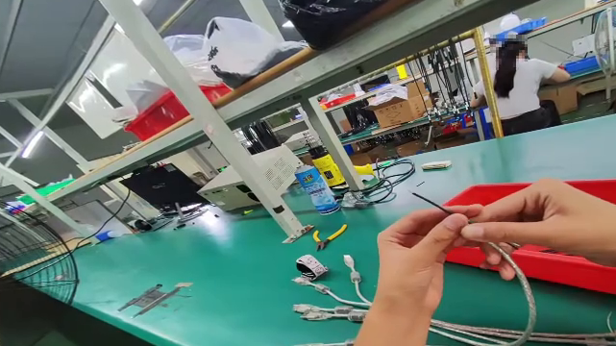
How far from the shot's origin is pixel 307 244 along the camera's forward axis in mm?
730

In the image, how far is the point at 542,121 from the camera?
7.689 feet

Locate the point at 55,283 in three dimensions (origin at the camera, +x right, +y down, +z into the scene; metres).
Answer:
(-1.240, 0.748, 1.597)

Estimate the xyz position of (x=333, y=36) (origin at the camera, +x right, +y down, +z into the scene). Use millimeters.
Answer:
(43, -239, 504)

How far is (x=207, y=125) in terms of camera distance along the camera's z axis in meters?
0.756

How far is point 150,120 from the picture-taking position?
0.997 metres

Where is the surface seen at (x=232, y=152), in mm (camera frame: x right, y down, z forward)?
(-162, -47, 770)

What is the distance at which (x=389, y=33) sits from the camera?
47.6cm

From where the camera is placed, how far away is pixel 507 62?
2.267 metres

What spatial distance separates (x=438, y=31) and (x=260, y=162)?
1.008m

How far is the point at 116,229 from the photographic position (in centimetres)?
258.8

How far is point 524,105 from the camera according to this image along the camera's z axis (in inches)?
86.35

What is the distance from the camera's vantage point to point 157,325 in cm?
57.9
